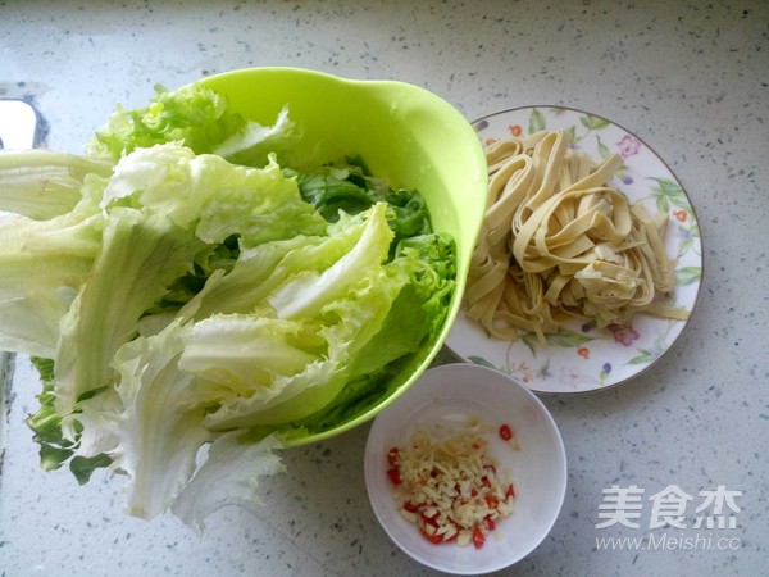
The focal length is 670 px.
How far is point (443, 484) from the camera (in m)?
0.379
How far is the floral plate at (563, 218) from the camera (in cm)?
41.8
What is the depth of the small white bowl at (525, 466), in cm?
38.3
